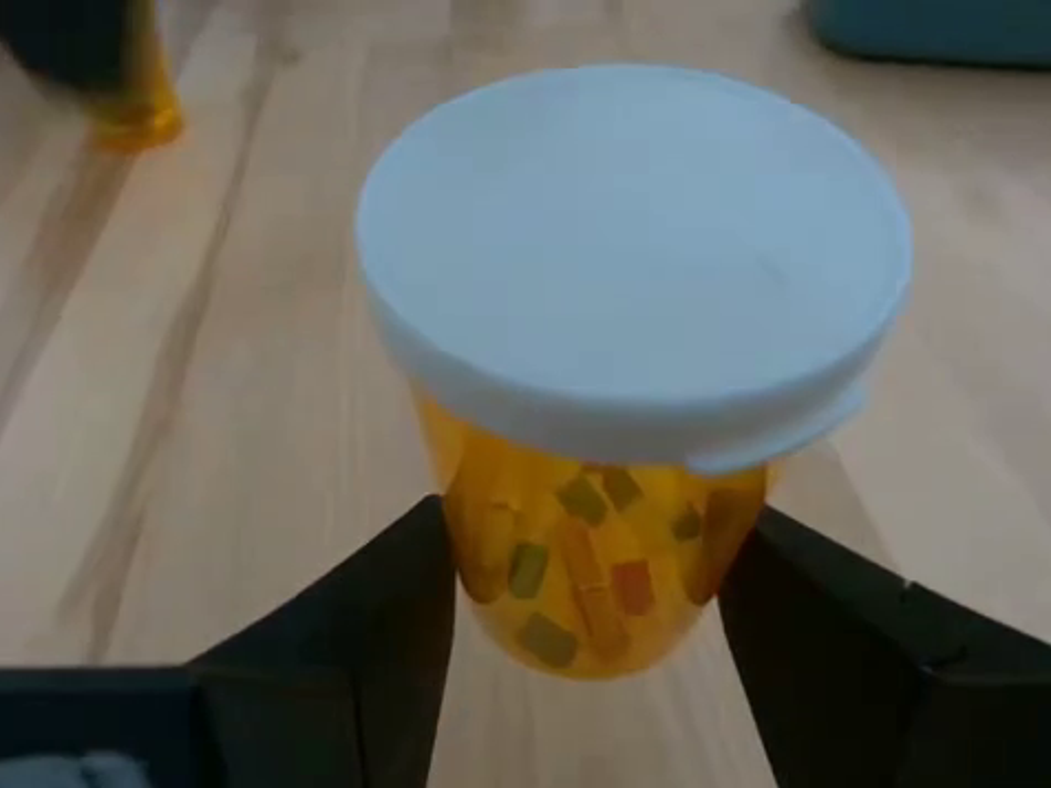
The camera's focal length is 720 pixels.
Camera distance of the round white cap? 5.9 centimetres, roughly.
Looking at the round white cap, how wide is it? Around 4.4 centimetres, I'd say.
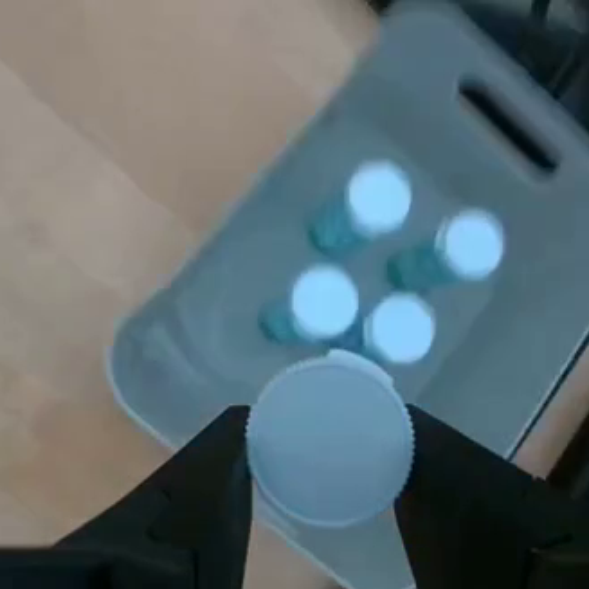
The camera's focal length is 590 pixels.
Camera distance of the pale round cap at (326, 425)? 8.9 centimetres, roughly.
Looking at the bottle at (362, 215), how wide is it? Around 2.3 centimetres, I'd say.
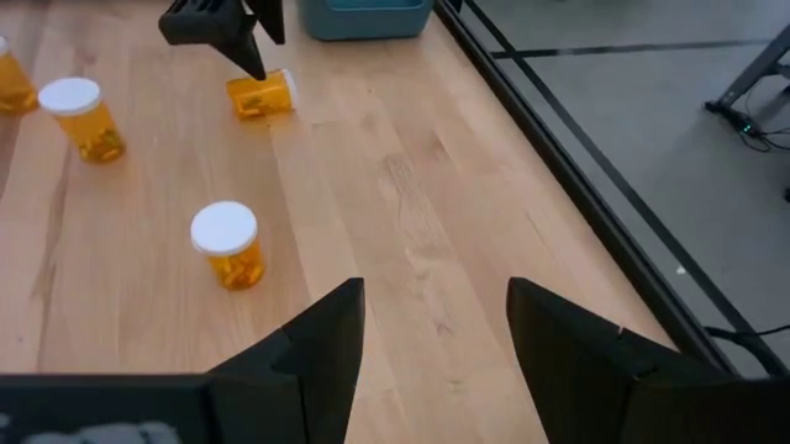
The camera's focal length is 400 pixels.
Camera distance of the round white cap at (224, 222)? 28.7 centimetres, roughly.
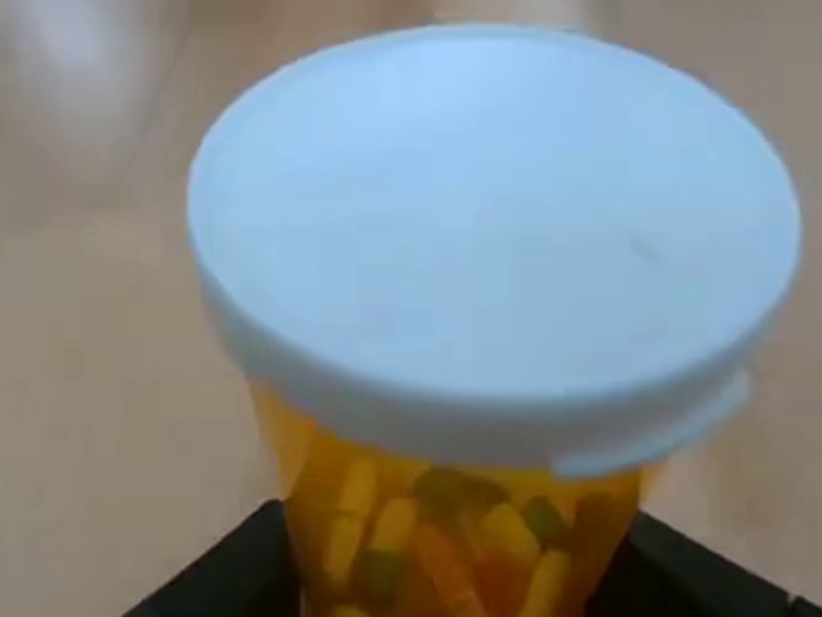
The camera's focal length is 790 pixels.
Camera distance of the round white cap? 5.8 centimetres, roughly.
